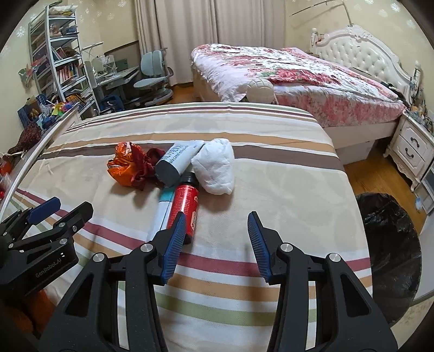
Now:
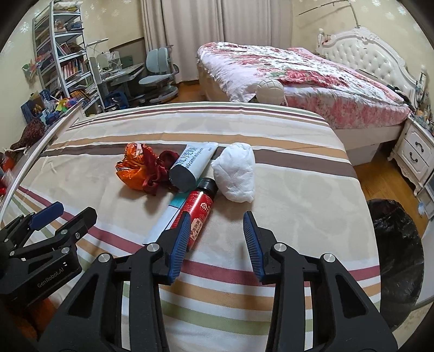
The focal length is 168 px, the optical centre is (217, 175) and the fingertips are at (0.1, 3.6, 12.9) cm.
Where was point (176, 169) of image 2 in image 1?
[161, 165]
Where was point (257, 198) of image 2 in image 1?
[238, 190]
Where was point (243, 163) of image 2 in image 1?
[219, 156]
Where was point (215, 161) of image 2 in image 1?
[195, 157]
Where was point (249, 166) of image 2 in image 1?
[225, 159]
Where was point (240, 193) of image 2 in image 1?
[217, 185]
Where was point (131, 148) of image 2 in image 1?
[121, 147]
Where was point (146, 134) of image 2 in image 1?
[138, 135]
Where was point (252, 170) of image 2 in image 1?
[229, 164]
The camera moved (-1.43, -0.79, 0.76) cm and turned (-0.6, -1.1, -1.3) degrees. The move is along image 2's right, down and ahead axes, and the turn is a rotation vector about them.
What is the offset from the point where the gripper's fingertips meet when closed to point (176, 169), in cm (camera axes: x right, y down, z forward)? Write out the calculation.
Same point in image 1: (161, 165)
Lens distortion: too large to triangulate
Depth by eye ≈ 15.3 cm
Right of the camera = (x − centre x) × depth / focal length = (176 − 217) × 15.3 / 168 = -3.7 cm
Down from the camera = (y − centre y) × depth / focal length = (169 − 175) × 15.3 / 168 = -0.5 cm
From the fingertips = (right, down, depth) − fingertips = (-3.7, -0.5, 15.3) − (0.1, 3.6, 12.9) = (-3.8, -4.1, 2.4) cm
Is that point where the fingertips would close? no
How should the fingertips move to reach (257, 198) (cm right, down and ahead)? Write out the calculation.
Same point in image 1: (238, 190)
Lens distortion: small
With the camera's turn undone = (238, 190) rotated by (0.6, 1.1, 1.3) degrees = (241, 189)
Disparity in x = 241 − 257 = -16 px
Pixels from centre = 241 − 217 = 24 px
Depth = (focal length × move right − pixels from centre × move ahead) / disparity = (168 × (-1.43) − 24 × 0.76) / (-16) = (-240.24 − 18.24) / (-16) = -258.48 / (-16) = 16.2 cm
Right of the camera = (x − centre x) × depth / focal length = (257 − 217) × 16.2 / 168 = 3.9 cm
Down from the camera = (y − centre y) × depth / focal length = (198 − 175) × 16.2 / 168 = 2.2 cm
From the fingertips = (right, down, depth) − fingertips = (3.9, 2.2, 16.2) − (0.1, 3.6, 12.9) = (3.8, -1.4, 3.3) cm
Is that point where the fingertips would close? no
